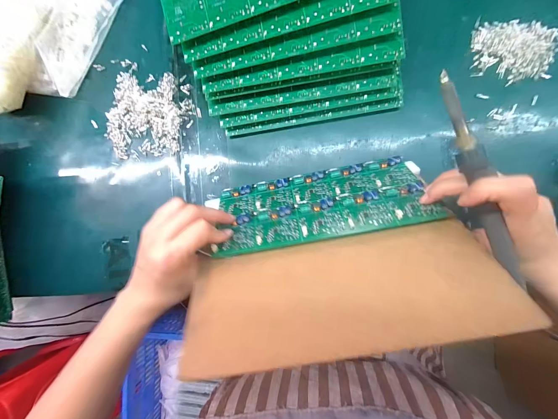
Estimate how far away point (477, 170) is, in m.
0.181
